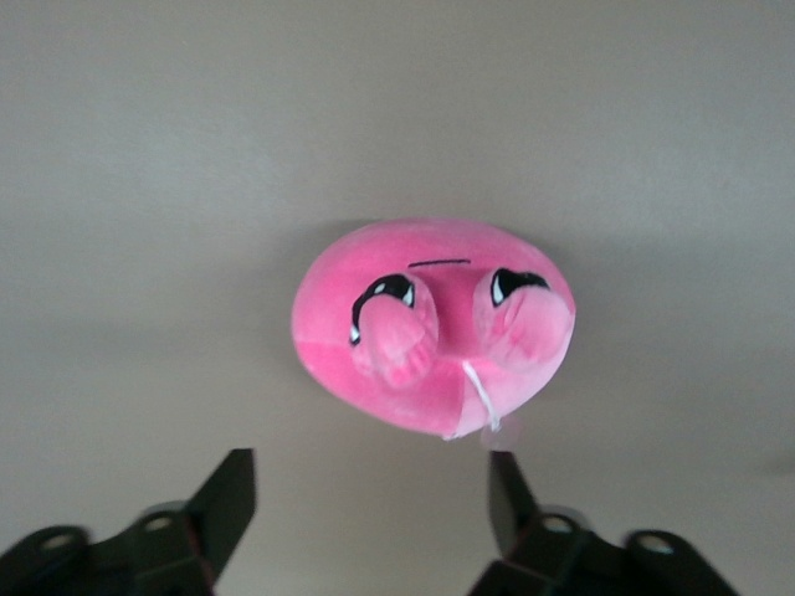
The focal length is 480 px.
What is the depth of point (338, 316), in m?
0.278
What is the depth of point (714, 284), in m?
0.409
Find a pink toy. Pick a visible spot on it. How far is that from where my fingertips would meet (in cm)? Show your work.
Where the fingertips would meet: at (371, 485), depth: about 16.4 cm
Pink toy: at (435, 323), depth: about 23.0 cm
Forward = object depth - fingertip depth = 23.0 - 16.4 = 6.6 cm
Right of the fingertips: about 2.7 cm
Down from the fingertips: about -5.3 cm
Total distance = sqrt(forward^2 + right^2 + down^2) = sqrt(6.6^2 + 2.7^2 + (-5.3)^2) = 8.9 cm
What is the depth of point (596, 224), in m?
0.395
